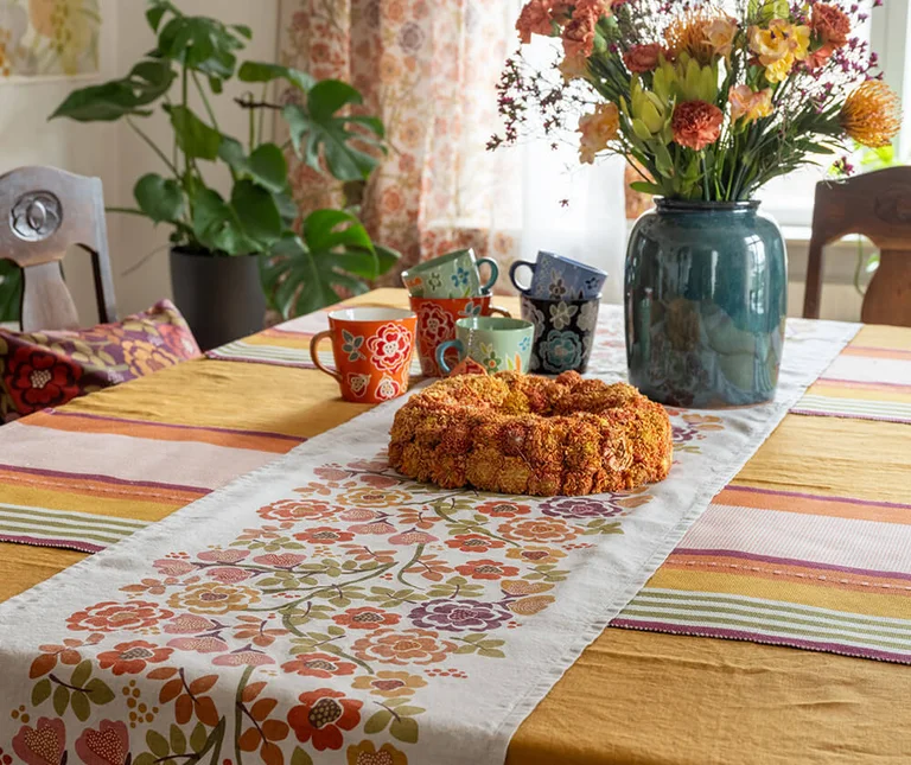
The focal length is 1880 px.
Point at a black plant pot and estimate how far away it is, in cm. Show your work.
Location: (217, 294)
Edge pixels: (176, 248), (252, 333)
Size in the image = √((252 - 176)² + (333 - 248)²) = 114 px
True size ≈ 24.1 cm
Distance from the camera = focal length × true size / size in the image = 1880 × 24.1 / 114 = 397.4 cm
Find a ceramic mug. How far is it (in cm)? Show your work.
Location: (369, 351)
Edge pixels: (362, 402), (375, 308)
Size in the image = √((375 - 362)² + (402 - 308)²) = 95 px
True size ≈ 10.5 cm
Distance from the camera = focal length × true size / size in the image = 1880 × 10.5 / 95 = 207.8 cm
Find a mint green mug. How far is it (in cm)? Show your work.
Location: (491, 344)
Edge pixels: (437, 346), (533, 339)
Size in the image = √((533 - 437)² + (346 - 339)²) = 96 px
True size ≈ 10.6 cm
Distance from the camera = focal length × true size / size in the image = 1880 × 10.6 / 96 = 207.6 cm
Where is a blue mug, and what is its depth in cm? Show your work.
Location: (559, 278)
Edge pixels: (509, 273), (603, 284)
Size in the image = √((603 - 509)² + (284 - 273)²) = 95 px
True size ≈ 11.1 cm
Distance from the camera = focal length × true size / size in the image = 1880 × 11.1 / 95 = 219.7 cm
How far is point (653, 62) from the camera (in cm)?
193.7
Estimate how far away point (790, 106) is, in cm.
195.5
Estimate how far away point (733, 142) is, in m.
2.00
